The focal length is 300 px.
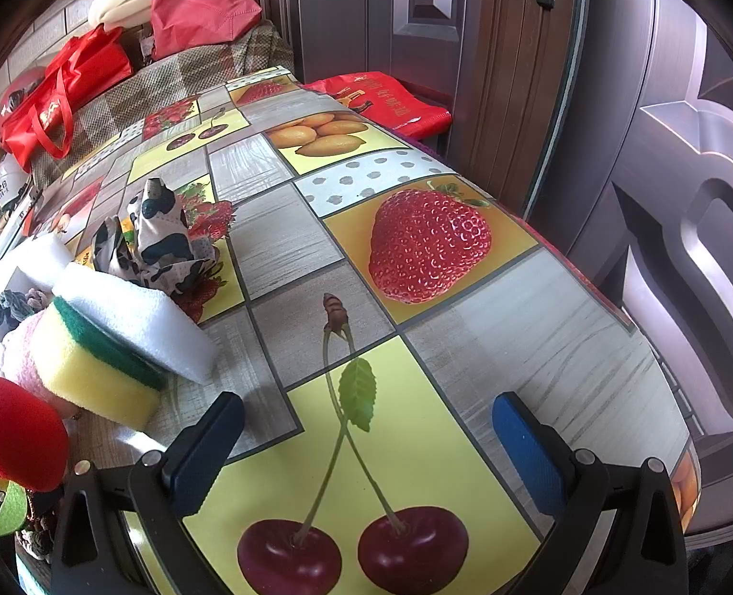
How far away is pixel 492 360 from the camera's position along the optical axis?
116 millimetres

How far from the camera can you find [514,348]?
0.12 meters

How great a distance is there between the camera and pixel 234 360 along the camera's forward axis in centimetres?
11.9

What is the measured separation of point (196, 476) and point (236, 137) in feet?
0.99

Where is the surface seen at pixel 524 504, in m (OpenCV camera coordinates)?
(0.061, 0.079, 0.080)

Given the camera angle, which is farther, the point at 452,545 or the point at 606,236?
the point at 606,236

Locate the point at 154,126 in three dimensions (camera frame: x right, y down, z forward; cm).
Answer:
(-34.5, -28.6, 32.9)

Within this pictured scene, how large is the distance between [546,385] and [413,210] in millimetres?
118

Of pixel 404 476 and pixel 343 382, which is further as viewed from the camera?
pixel 343 382

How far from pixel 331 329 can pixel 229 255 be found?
79 millimetres

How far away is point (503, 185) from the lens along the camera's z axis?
314 millimetres

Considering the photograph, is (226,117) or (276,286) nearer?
(276,286)

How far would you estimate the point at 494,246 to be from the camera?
0.490 feet

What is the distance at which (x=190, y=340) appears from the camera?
0.319 ft

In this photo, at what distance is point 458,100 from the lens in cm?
43.7

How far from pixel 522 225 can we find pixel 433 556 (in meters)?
0.18

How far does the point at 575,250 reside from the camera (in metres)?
0.37
